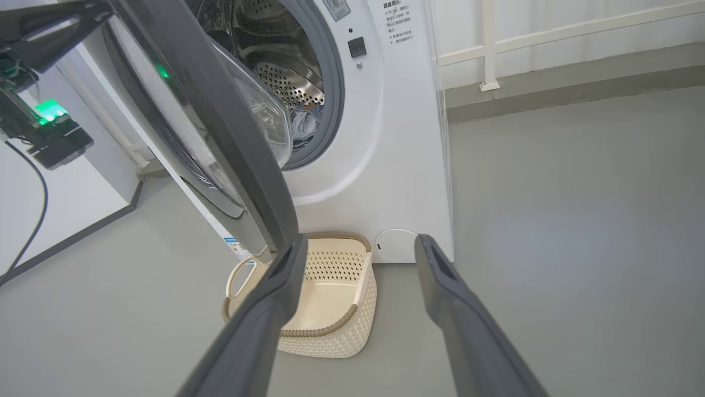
Can you tell if the spot at (154,342) is closer to the camera than the spot at (527,149)?
yes
Where along the depth axis is the spot at (123,369), counting from the camera?
605mm
Say the depth of the spot at (595,198).
601mm
